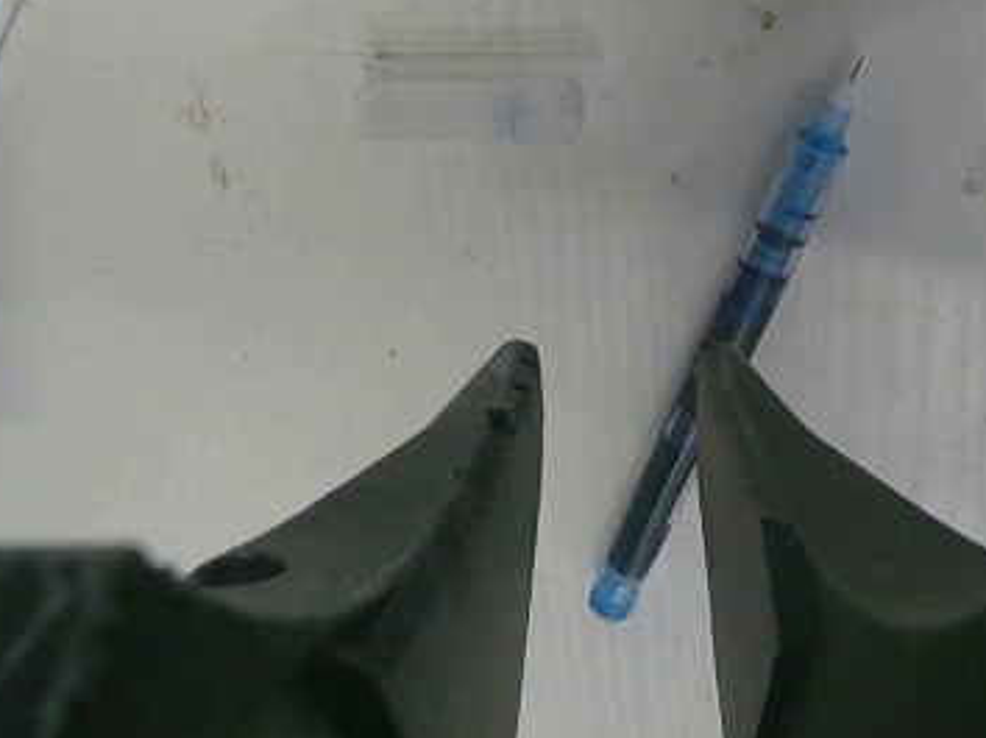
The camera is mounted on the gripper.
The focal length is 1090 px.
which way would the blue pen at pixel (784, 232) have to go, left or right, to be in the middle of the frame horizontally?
left

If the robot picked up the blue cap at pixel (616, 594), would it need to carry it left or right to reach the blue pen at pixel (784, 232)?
right

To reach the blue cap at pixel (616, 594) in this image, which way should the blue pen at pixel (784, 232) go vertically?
down

